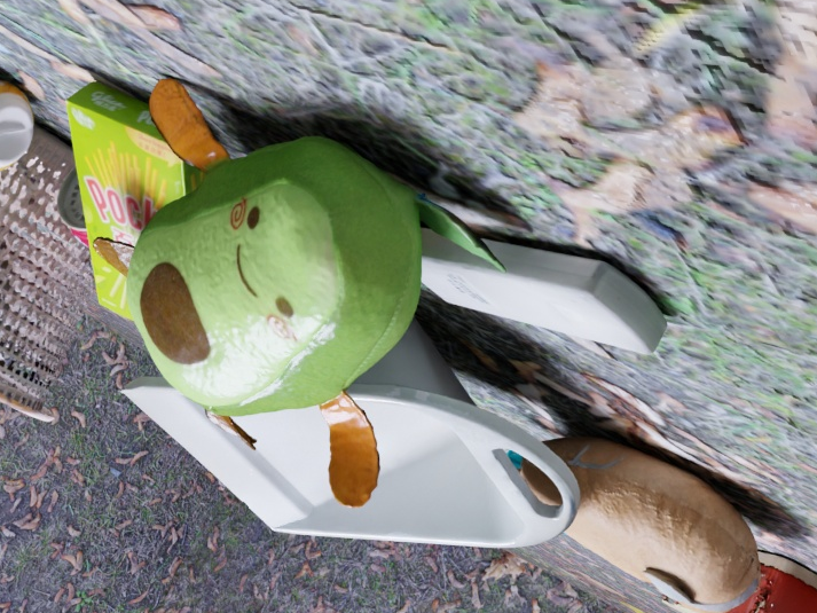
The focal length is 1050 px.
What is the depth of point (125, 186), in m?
0.606
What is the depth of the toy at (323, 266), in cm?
51.3
